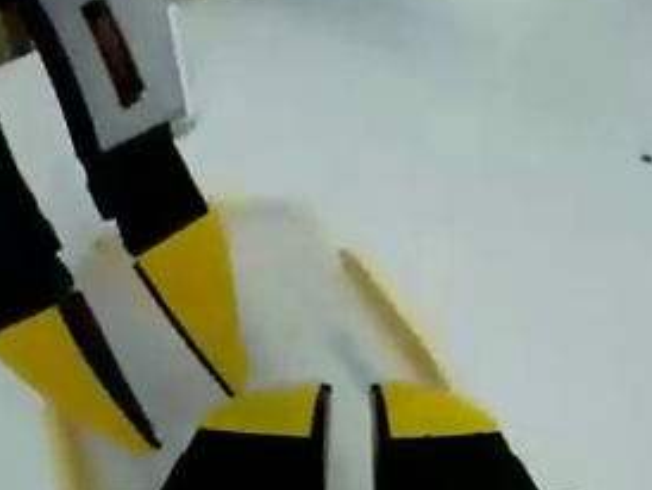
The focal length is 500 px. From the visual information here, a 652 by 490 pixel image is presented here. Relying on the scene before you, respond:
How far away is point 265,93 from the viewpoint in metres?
0.387

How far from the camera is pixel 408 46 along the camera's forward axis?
0.433m

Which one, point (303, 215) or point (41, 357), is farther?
point (303, 215)

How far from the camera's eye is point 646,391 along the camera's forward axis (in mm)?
197

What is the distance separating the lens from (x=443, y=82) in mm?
386

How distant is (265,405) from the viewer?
4.07 inches

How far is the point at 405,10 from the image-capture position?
49.4 cm

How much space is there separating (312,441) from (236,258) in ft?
0.623

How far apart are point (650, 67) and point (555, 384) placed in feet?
1.198

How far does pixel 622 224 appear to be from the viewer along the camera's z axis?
0.268 m

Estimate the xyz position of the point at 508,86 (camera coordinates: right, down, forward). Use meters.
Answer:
(0.148, -0.125, 0.376)

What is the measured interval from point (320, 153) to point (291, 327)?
135 millimetres

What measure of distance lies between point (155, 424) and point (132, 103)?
0.516 feet

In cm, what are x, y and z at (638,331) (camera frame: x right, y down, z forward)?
(15.6, 5.0, 21.9)

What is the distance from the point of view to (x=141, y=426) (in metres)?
0.120

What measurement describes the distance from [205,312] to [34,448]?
0.521ft

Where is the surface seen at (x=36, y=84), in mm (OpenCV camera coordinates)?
(-299, -152, 437)

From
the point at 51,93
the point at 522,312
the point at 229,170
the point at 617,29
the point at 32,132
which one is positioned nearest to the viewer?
the point at 522,312

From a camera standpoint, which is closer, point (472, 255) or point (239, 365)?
point (239, 365)

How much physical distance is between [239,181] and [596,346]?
0.747 ft

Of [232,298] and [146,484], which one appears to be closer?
[232,298]

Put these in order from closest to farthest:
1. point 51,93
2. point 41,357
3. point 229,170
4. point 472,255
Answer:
point 41,357 < point 472,255 < point 229,170 < point 51,93

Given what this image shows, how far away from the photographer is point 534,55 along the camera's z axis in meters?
0.415
